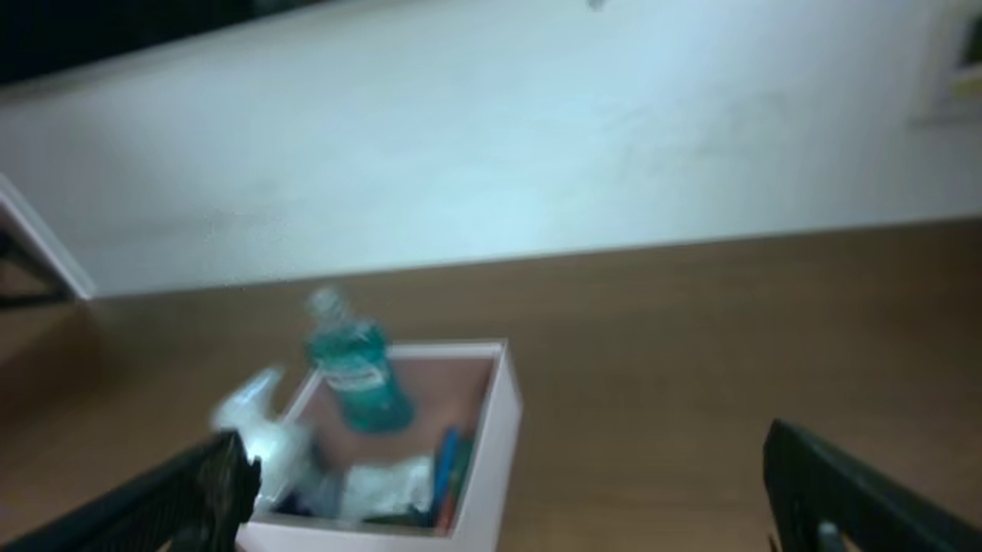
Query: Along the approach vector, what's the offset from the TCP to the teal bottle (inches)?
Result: 12.5 in.
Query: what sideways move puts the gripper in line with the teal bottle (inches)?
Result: Left 5.2 in.
